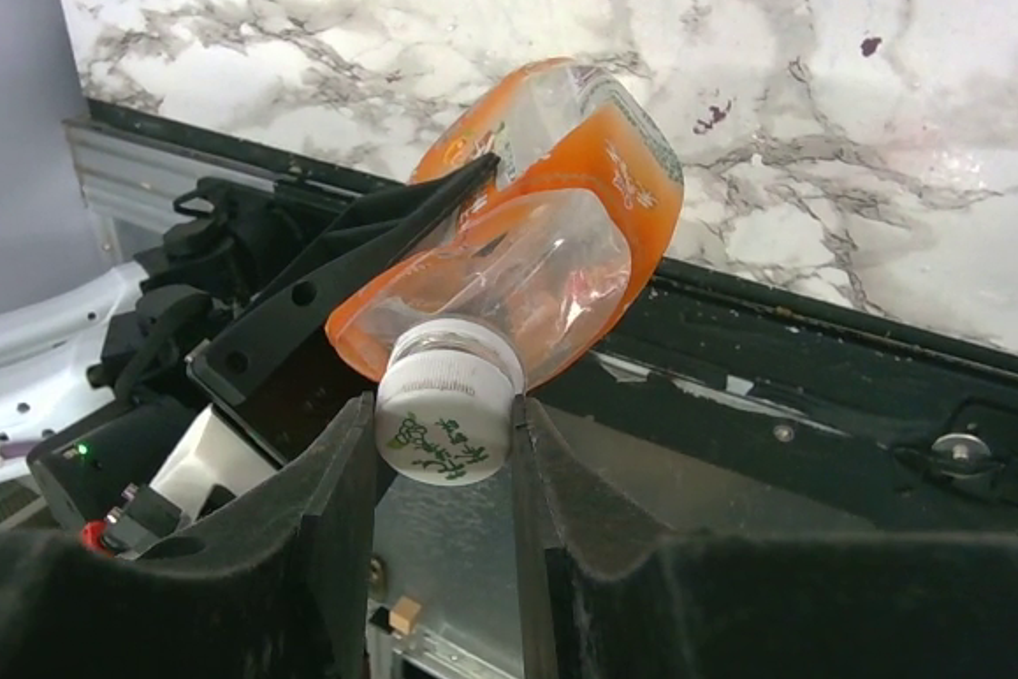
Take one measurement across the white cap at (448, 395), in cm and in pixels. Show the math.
Real size: about 3.6 cm
Edge pixels: (428, 482), (467, 320)
Apparent size = sqrt((467 - 428)^2 + (482 - 320)^2) = 167 px
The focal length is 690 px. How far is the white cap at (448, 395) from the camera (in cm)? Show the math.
Distance = focal length * real size / apparent size = 690 * 3.6 / 167 = 14.9 cm
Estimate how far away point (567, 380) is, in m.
0.526
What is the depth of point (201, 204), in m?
0.638
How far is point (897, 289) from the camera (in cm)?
38.3
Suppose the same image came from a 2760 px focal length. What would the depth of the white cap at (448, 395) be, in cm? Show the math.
Distance = focal length * real size / apparent size = 2760 * 3.6 / 167 = 59.5 cm
